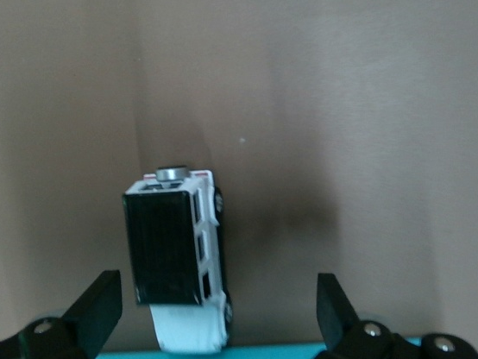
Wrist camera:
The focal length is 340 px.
1. Give the along-axis distance from the fingertip plane to the jeep.
[A] 0.025 metres
[B] 0.044 metres
[A] 0.025 metres
2. can u tell if the jeep is left or right of gripper
[A] right
[B] left
[B] left
